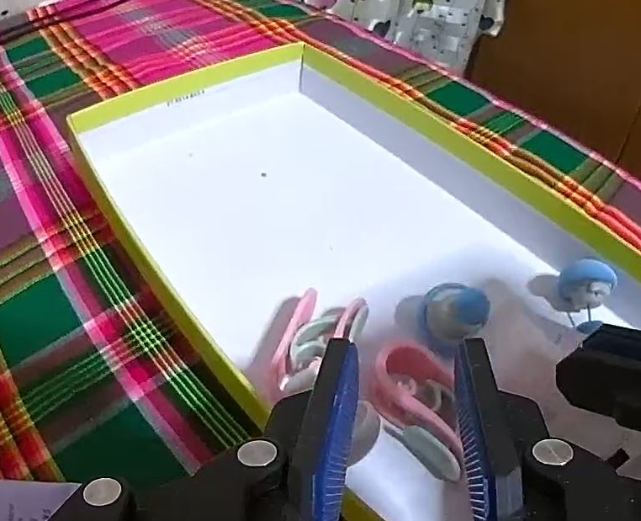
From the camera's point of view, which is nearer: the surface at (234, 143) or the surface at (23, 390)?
That would be the surface at (23, 390).
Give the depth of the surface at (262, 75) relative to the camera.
Depth: 29.2cm.
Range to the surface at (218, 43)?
Somewhere near 36.7cm.
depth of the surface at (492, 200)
The surface at (492, 200) sits about 23.7cm away.
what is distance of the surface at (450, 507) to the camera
14.8cm.
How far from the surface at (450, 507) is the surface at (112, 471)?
Just about 10.9cm.
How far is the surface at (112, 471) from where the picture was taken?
That's 15.3cm.
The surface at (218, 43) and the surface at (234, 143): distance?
I get 14.3cm.
